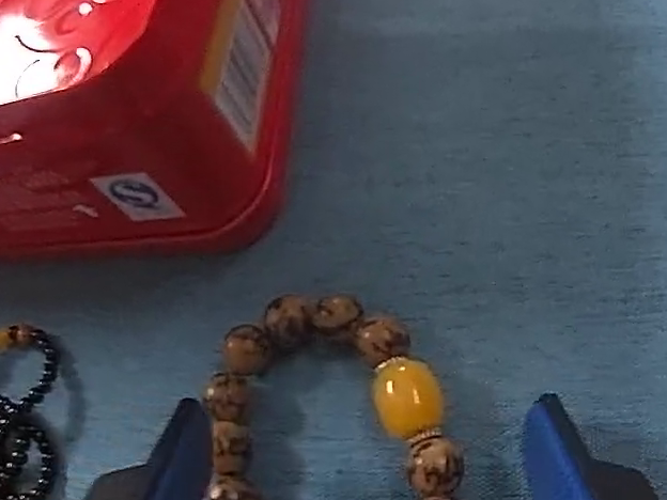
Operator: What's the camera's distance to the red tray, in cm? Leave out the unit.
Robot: 22.2
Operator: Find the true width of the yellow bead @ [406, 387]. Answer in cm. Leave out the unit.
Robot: 1.4
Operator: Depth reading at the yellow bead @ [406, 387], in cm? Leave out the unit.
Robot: 12.7
